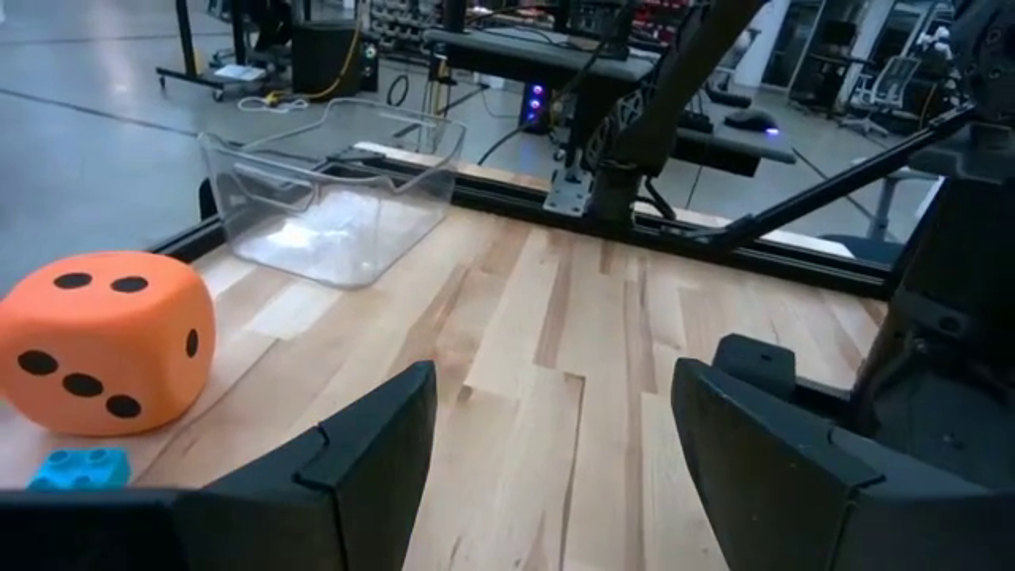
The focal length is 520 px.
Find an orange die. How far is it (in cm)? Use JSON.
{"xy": [107, 316], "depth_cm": 25.9}
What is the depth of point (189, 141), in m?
2.927
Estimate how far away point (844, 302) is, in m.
0.584
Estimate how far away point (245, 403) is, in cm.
32.6
